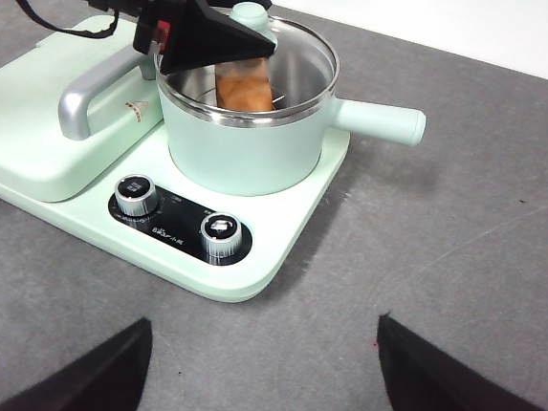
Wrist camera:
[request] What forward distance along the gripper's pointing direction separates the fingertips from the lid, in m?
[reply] 0.332
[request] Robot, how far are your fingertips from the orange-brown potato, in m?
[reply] 0.285
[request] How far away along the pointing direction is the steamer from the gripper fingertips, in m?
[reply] 0.243
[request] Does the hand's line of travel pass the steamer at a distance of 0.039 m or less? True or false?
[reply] True
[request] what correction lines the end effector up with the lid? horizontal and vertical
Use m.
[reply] right 0.041, then up 0.075
